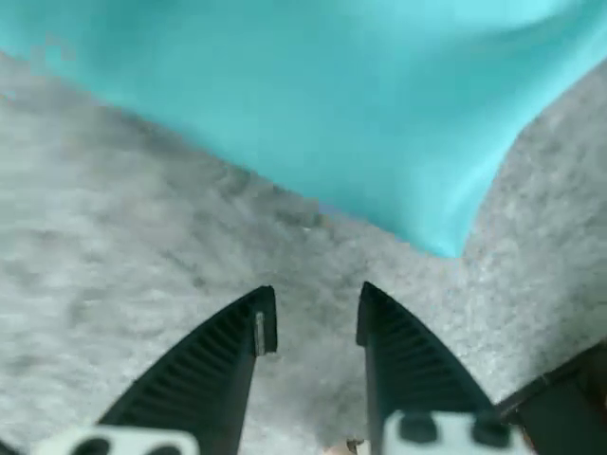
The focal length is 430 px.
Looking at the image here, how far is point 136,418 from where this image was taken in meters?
0.080

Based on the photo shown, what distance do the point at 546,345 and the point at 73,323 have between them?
0.222m

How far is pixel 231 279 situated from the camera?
175mm

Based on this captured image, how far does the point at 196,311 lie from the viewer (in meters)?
0.185

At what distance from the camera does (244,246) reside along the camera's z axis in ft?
0.542

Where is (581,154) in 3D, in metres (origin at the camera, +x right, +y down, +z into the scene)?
(0.097, -0.026, 0.150)

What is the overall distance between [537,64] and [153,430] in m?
0.138

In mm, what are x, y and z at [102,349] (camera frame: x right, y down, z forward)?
(-90, 54, 195)

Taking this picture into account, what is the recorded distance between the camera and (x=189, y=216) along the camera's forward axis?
6.12 inches

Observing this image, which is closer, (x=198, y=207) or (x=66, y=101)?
(x=66, y=101)

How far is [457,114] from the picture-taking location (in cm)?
13.5

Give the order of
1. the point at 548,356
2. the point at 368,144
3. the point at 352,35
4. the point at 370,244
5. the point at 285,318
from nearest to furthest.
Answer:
the point at 352,35 → the point at 368,144 → the point at 370,244 → the point at 285,318 → the point at 548,356

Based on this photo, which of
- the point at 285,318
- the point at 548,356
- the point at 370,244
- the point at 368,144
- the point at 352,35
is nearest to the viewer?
the point at 352,35

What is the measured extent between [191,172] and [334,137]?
4.9cm

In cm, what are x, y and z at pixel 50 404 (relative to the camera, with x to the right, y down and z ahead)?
(-12.7, 8.8, 21.6)

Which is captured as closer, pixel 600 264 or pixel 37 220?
pixel 37 220

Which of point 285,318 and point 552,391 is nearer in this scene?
point 285,318

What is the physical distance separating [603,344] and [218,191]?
0.204m

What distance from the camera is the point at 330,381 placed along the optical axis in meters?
0.219

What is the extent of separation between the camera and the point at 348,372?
21.6 cm

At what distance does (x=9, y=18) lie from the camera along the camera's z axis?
112 mm

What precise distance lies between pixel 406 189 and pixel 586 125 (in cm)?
6.2

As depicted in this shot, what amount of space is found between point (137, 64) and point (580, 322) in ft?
0.714
